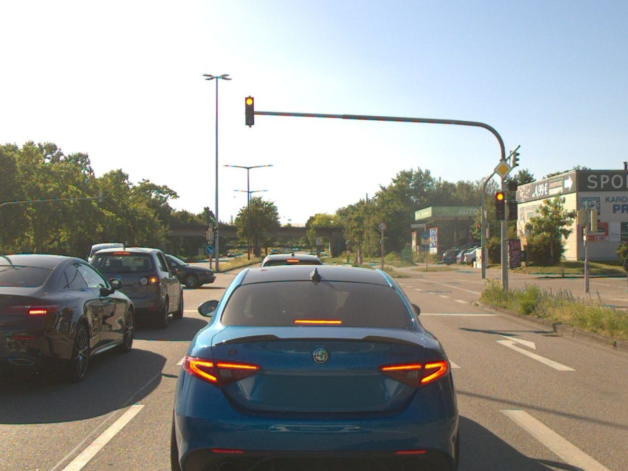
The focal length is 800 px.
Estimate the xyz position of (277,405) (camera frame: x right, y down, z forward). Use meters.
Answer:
(-0.21, 0.93, 4.58)

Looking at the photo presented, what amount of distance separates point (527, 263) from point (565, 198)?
590cm

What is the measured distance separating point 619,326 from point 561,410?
286 inches

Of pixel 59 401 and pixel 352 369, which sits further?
pixel 59 401

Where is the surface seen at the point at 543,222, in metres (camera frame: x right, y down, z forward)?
(15.41, -0.82, 53.62)

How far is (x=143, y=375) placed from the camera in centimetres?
996

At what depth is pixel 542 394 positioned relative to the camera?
29.4ft

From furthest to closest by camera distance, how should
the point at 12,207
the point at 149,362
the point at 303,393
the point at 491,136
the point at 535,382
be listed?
the point at 12,207 > the point at 491,136 > the point at 149,362 > the point at 535,382 > the point at 303,393

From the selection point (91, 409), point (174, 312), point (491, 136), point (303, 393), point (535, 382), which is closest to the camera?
point (303, 393)

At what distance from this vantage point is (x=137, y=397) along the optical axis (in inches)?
326

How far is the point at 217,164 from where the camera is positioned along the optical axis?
61.5 m

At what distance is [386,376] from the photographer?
4.64 metres

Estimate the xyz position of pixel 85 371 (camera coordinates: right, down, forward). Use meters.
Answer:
(-2.74, 1.55, 9.58)

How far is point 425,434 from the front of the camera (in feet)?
14.7

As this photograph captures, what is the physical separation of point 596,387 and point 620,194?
163 feet

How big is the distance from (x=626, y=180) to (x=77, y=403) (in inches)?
2094

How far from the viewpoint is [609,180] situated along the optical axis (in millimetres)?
55374

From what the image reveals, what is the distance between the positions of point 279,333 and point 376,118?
810 inches

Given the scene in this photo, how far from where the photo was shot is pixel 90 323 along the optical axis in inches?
388

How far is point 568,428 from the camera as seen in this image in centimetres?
710

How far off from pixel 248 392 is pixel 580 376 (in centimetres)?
719

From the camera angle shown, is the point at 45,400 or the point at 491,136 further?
the point at 491,136
